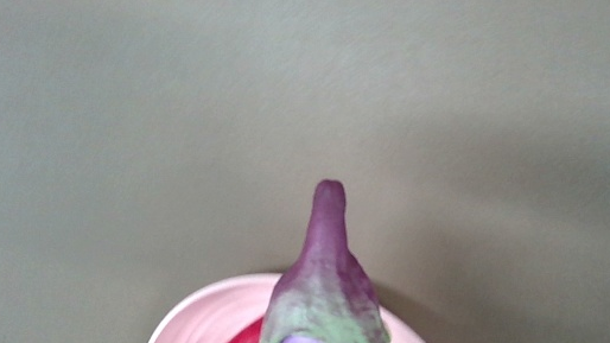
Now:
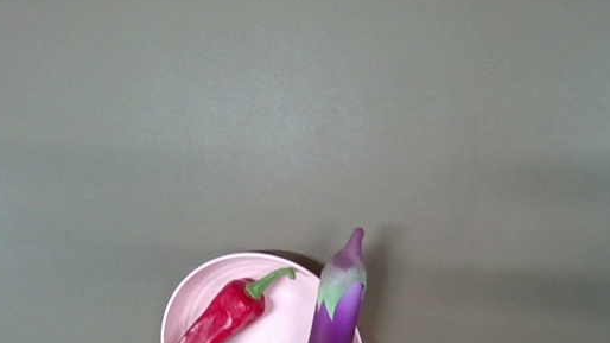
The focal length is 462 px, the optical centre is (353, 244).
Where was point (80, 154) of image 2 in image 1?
[38, 46]
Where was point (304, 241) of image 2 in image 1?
[403, 274]
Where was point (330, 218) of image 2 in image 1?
[460, 247]
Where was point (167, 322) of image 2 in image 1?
out of view
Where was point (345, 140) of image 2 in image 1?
[529, 116]
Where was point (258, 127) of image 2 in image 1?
[367, 58]
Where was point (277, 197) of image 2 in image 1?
[373, 191]
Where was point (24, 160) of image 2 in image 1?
out of view
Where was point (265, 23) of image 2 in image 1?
out of view
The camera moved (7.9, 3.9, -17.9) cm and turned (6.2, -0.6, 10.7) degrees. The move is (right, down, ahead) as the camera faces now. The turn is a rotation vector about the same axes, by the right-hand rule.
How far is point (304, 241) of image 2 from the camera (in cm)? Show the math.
In image 1: (403, 274)
Lens distortion: small
Corrected for the turn = (403, 274) rotated by (-6.2, 0.6, -10.7) degrees = (418, 314)
Disparity in x = 418 - 304 = 114 px
Pixels from centre = 418 - 353 = 65 px
Depth = (focal length · move right - pixels from centre · move ahead) / disparity = (462 · 7.9 - 65 · (-17.9)) / 114 = (3649.8 - (-1163.5)) / 114 = 4813.3 / 114 = 42.2 cm
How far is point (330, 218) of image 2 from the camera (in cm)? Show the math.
In image 1: (460, 247)
Lens distortion: small
Corrected for the turn = (460, 247) rotated by (-6.2, 0.6, -10.7) degrees = (469, 276)
Disparity in x = 469 - 330 = 139 px
Pixels from centre = 469 - 353 = 116 px
Depth = (focal length · move right - pixels from centre · move ahead) / disparity = (462 · 7.9 - 116 · (-17.9)) / 139 = (3649.8 - (-2076.4)) / 139 = 5726.2 / 139 = 41.2 cm
